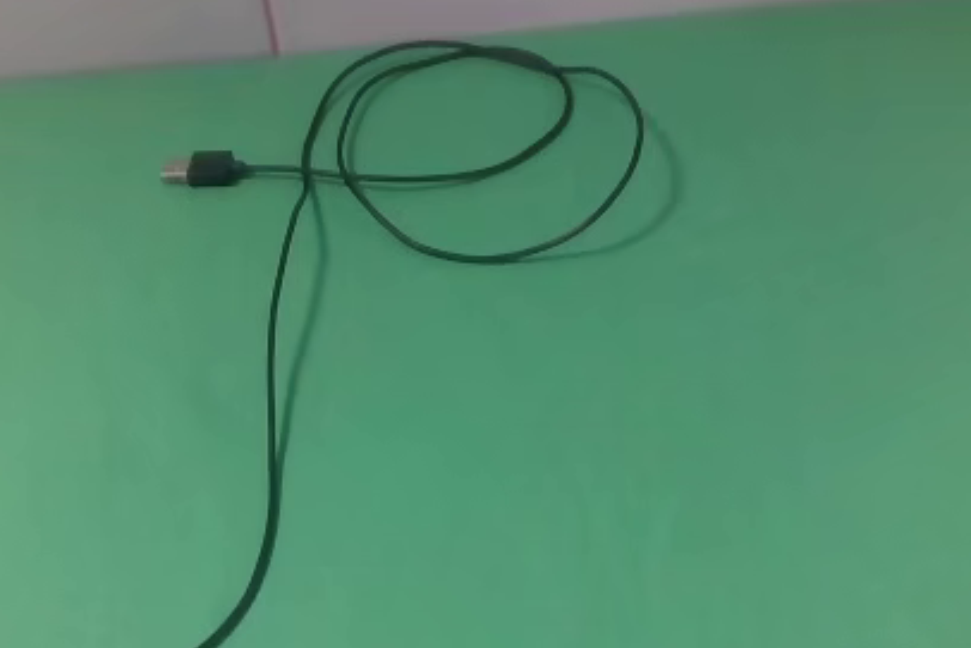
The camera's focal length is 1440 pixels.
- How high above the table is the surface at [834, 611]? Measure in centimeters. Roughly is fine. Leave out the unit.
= 0
